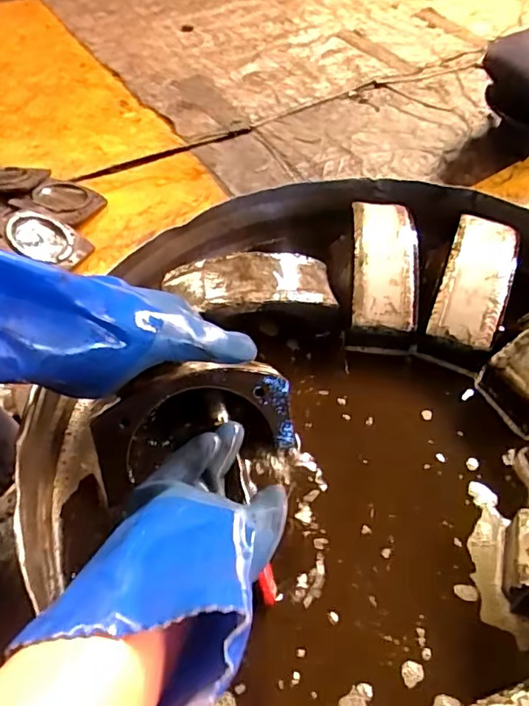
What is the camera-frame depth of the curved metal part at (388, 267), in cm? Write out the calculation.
Edges: (387, 204), (386, 331)
Actual span across the line of sight ≈ 12.8 cm
Span in pixels = sqrt((387 - 386)^2 + (331 - 204)^2) = 127 px
Focal length ≈ 550 px
Depth = focal length * actual span / span in pixels = 550 * 12.8 / 127 = 55.4 cm
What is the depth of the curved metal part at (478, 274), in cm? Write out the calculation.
Edges: (495, 221), (457, 344)
Actual span across the line of sight ≈ 12.6 cm
Span in pixels = sqrt((495 - 457)^2 + (344 - 221)^2) = 129 px
Depth = focal length * actual span / span in pixels = 550 * 12.6 / 129 = 53.7 cm
